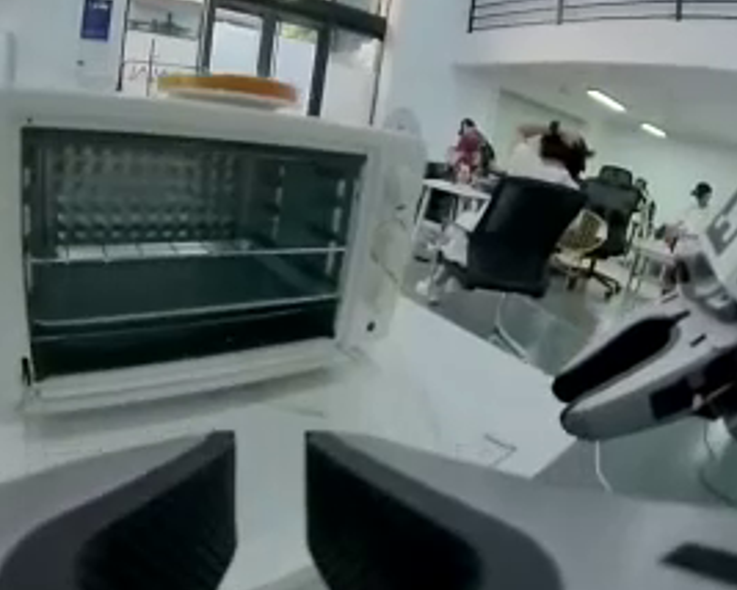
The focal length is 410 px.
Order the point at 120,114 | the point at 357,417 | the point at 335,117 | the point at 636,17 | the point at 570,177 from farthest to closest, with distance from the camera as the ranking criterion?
the point at 335,117
the point at 636,17
the point at 570,177
the point at 357,417
the point at 120,114

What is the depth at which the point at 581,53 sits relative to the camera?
4.352 meters

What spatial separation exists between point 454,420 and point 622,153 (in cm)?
836.9

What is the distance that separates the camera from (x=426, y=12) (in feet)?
16.514

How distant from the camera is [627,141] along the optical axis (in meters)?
6.863

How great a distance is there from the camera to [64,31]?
9.127 ft

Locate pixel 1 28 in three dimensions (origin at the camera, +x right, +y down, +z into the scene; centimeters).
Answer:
(-331.0, -243.1, 238.3)

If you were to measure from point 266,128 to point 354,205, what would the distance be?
0.444ft

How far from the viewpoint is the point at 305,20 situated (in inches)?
174.13

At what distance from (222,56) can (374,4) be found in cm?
231.6

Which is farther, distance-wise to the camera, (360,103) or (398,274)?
(360,103)

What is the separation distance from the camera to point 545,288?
209.0 centimetres

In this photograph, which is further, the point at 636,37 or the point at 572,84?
the point at 572,84

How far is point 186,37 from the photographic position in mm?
3696

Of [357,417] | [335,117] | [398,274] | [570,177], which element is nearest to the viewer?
[357,417]

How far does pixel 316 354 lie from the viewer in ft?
1.483

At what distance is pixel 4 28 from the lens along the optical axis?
239.8cm

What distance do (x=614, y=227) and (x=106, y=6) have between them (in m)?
5.300

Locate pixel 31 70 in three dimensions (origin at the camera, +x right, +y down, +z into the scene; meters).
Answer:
(-3.125, -2.099, 2.731)

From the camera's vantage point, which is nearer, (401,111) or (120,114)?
(120,114)

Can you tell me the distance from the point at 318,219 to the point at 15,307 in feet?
1.082

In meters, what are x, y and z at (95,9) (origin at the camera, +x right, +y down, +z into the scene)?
(-2.569, -2.780, 2.873)

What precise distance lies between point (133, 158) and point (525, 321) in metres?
2.813
